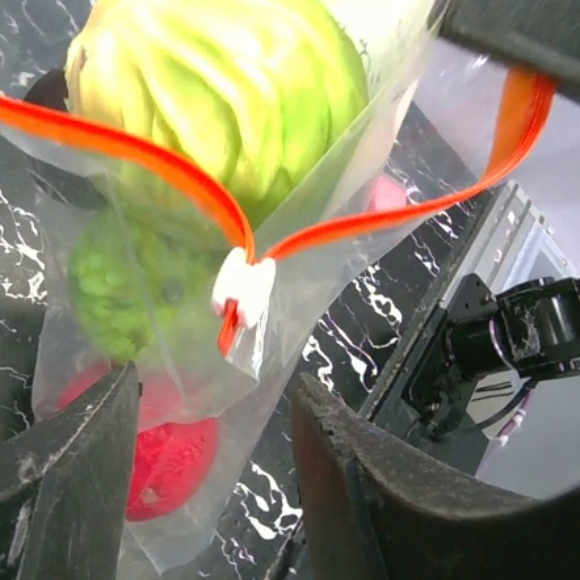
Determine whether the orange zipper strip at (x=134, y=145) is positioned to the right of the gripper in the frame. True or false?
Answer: false
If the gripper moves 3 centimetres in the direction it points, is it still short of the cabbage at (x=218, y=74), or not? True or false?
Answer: true
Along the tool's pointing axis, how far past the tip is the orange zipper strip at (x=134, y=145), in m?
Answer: Estimated 0.030 metres.
